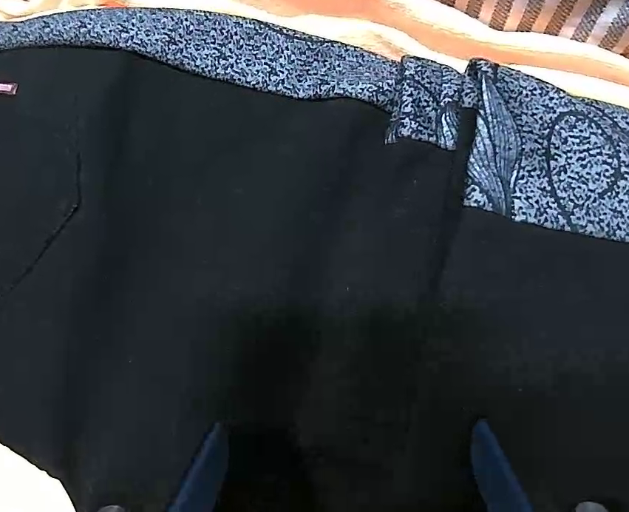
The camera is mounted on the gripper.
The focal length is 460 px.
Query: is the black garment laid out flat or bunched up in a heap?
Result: it's laid out mostly flat.
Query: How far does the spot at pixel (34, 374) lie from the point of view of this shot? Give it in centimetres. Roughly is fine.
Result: The depth is 14cm.
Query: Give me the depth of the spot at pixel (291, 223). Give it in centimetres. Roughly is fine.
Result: Estimated at 14cm.
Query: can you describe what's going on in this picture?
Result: a black garment with a patterned blue-grey band along its top edge is spread out under the camera. two dark blue gripper fingers poke in from the bottom, and some peach and striped fabric shows along the top.
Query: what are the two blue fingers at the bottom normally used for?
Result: they're used for gripping and picking things up.
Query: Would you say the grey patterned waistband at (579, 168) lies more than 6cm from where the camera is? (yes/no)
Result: Yes.
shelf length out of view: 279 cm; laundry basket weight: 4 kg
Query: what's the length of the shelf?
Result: 279 cm
